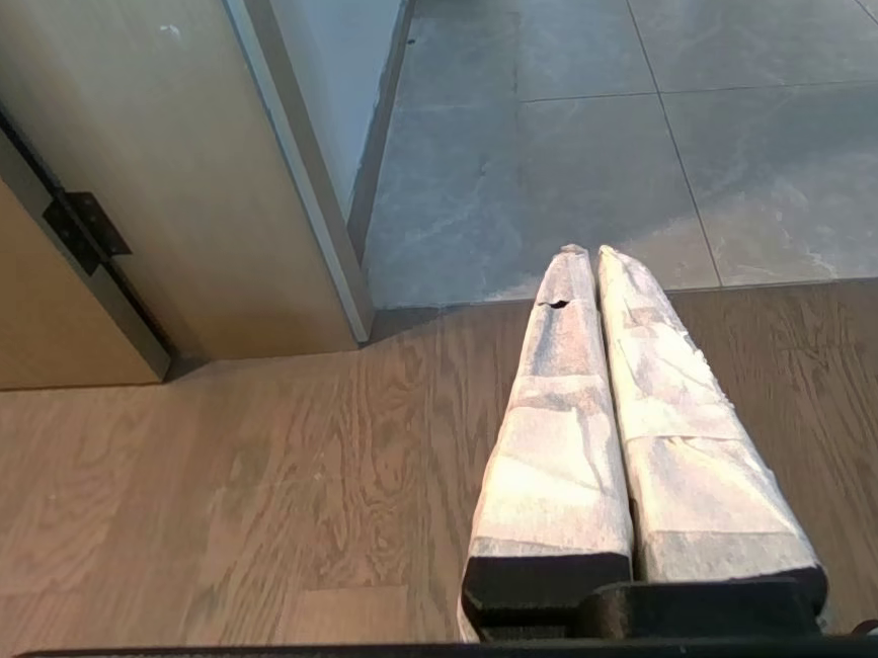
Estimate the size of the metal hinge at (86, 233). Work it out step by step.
True size: about 9.6 cm
Opposite edges: (59, 192), (105, 260)
Size in the image = sqrt((105 - 59)^2 + (260 - 192)^2) = 82 px
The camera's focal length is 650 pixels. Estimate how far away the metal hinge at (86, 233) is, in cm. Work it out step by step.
Distance = focal length * true size / size in the image = 650 * 9.6 / 82 = 76.1 cm
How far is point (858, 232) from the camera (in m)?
1.115
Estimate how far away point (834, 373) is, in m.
0.920
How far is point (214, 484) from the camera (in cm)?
84.1
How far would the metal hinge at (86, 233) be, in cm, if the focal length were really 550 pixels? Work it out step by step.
Distance = focal length * true size / size in the image = 550 * 9.6 / 82 = 64.4 cm
